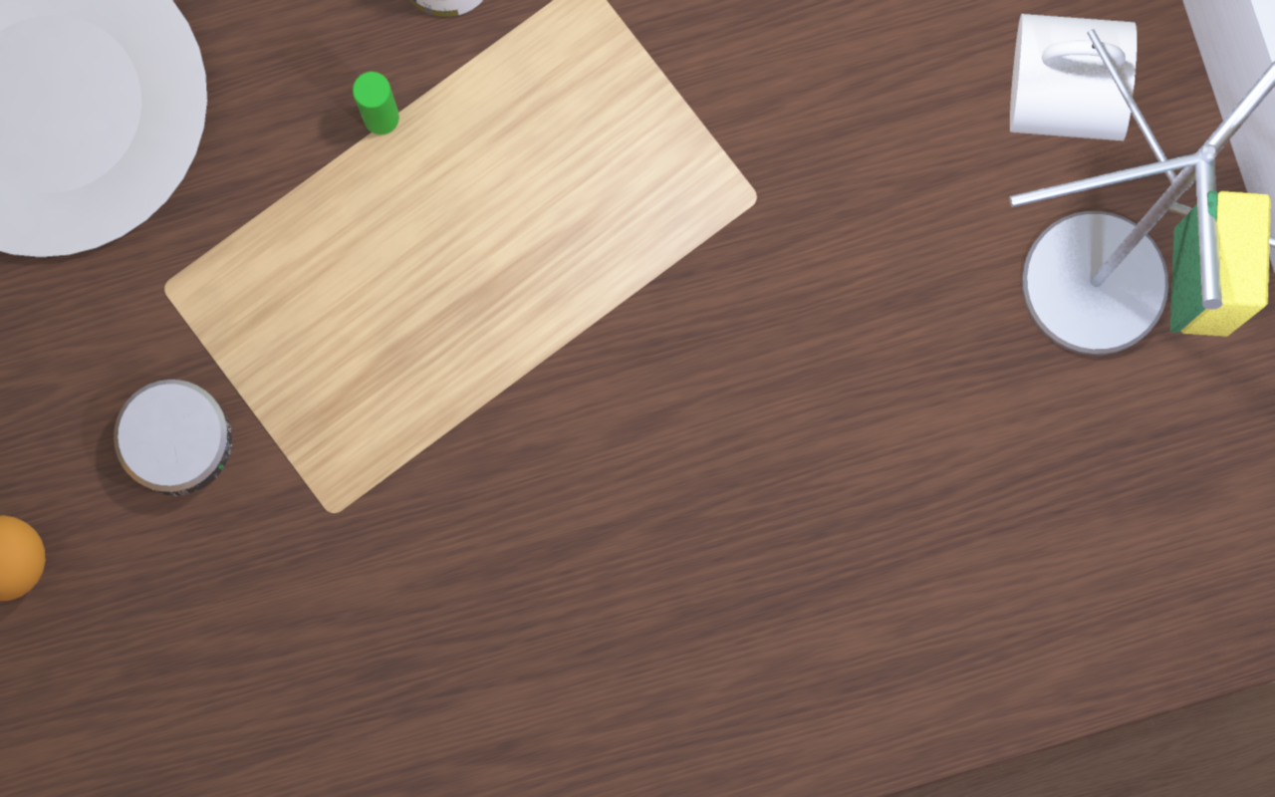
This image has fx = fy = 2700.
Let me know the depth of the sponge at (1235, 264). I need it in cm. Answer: approximately 164 centimeters
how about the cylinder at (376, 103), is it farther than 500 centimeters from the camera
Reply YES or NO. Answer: NO
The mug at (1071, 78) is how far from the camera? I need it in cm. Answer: approximately 179 centimeters
